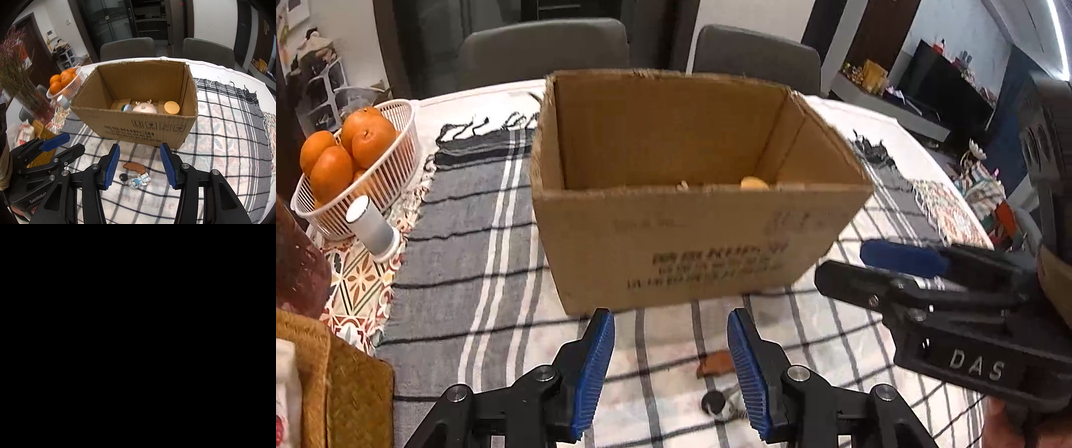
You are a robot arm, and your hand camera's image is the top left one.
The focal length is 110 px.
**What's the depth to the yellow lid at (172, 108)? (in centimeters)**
26cm

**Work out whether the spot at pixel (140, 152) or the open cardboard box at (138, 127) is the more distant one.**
the spot at pixel (140, 152)

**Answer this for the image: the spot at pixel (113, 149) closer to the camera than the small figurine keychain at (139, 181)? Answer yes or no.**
yes

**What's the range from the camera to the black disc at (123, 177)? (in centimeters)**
23cm

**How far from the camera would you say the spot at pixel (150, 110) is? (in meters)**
0.28m

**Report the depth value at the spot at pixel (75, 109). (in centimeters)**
18cm

